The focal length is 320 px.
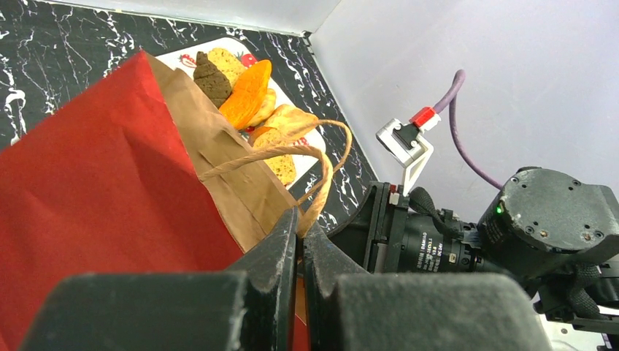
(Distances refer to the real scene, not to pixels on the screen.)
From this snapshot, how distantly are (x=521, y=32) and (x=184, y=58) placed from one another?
2.143ft

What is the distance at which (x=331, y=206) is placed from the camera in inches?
27.04

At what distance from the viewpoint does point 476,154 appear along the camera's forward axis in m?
0.69

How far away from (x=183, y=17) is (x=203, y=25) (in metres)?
0.04

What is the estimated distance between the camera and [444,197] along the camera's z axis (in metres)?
0.76

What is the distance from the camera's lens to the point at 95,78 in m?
0.50

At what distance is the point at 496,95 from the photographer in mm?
645

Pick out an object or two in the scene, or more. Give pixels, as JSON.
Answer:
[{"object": "tan cord handle", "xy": [321, 157]}]

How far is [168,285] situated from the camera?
33mm

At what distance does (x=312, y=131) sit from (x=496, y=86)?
0.40 meters

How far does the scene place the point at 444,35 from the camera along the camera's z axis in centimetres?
69.4

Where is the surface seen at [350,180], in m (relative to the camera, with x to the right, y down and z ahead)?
(0.113, 0.004, 0.766)

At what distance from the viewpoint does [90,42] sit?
0.52m

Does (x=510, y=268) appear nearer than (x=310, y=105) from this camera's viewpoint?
Yes

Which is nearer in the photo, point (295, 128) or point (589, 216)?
point (589, 216)

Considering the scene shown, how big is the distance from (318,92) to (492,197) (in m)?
0.49

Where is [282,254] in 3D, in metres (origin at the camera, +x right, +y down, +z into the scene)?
(-0.006, 0.022, 0.092)
